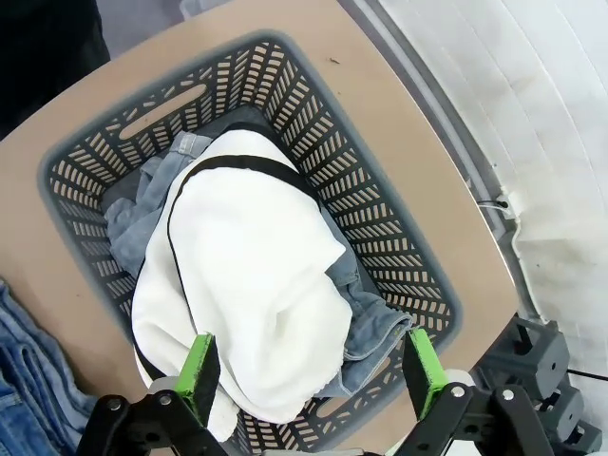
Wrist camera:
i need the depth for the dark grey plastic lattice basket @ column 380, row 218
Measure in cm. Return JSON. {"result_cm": 29}
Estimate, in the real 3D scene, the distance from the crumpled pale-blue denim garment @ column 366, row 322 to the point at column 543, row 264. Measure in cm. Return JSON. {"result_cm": 160}
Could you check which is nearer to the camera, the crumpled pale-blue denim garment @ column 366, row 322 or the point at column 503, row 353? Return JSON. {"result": "crumpled pale-blue denim garment @ column 366, row 322"}
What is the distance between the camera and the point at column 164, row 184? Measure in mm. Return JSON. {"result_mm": 280}
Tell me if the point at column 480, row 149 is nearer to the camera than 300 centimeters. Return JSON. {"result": true}
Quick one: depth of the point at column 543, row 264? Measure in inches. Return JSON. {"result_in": 57}
